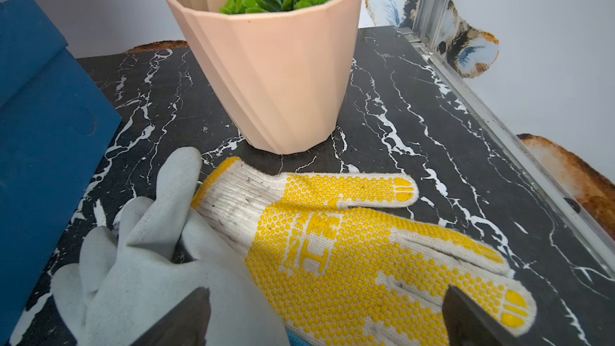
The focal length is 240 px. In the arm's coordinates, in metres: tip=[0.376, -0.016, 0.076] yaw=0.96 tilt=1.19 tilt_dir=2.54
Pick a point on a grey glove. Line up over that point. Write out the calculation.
Grey glove: at (153, 279)
Where the gripper would land: (330, 326)
Gap right in the picture ≈ -0.093 m
Gap up in the picture ≈ 0.014 m
Picture right, in the arm's axes = (cos(yaw), sin(yaw)) = (cos(0.96), sin(0.96)) = (0.574, 0.819)
Picture up, in the arm's axes = (-sin(yaw), cos(yaw)) = (-0.819, 0.574)
Move = gap right · picture right + gap up · picture up = -0.093 · (0.574, 0.819) + 0.014 · (-0.819, 0.574) = (-0.065, -0.068) m
New position = tip + move = (0.376, -0.016) + (-0.065, -0.068) = (0.311, -0.084) m
Distance to move = √((-0.065)² + (-0.068)²) = 0.094 m
Lined up before moving (within 0.02 m)? 0.094 ≥ 0.02, so no
